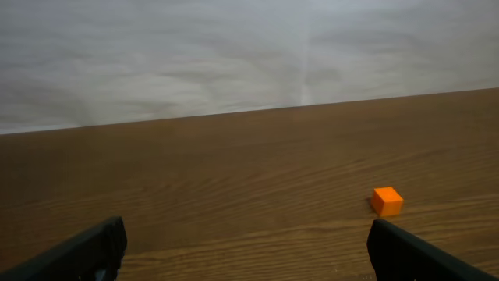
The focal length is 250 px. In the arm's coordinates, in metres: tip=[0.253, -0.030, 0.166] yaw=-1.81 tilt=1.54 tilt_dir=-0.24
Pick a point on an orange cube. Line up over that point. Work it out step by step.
Orange cube: pixel (387, 200)
Where the gripper would land: below the picture
Error right in the picture ≈ 0.167 m
Error up in the picture ≈ 0.188 m
Picture right, in the arm's axes = (cos(yaw), sin(yaw)) = (cos(-1.81), sin(-1.81)) = (-0.237, -0.972)
Picture up, in the arm's axes = (-sin(yaw), cos(yaw)) = (0.972, -0.237)
Move = error right × picture right + error up × picture up = 0.167 × (-0.237, -0.972) + 0.188 × (0.972, -0.237) = (0.143, -0.207) m
Goal = tip + move = (0.253, -0.030) + (0.143, -0.207) = (0.396, -0.237) m
Distance to move = √(0.143² + (-0.207)²) = 0.252 m
Lined up before the move (within 0.02 m)? 0.252 ≥ 0.02, so no
